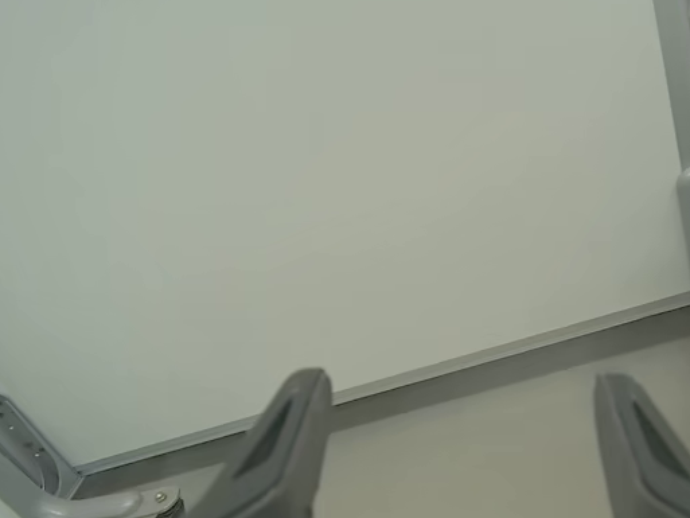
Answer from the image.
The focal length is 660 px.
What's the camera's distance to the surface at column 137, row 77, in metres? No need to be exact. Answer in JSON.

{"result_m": 0.75}

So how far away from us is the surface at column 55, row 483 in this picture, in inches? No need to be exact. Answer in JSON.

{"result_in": 40}

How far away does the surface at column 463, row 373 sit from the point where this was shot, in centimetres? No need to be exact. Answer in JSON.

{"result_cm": 95}

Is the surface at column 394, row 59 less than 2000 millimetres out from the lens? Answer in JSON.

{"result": true}

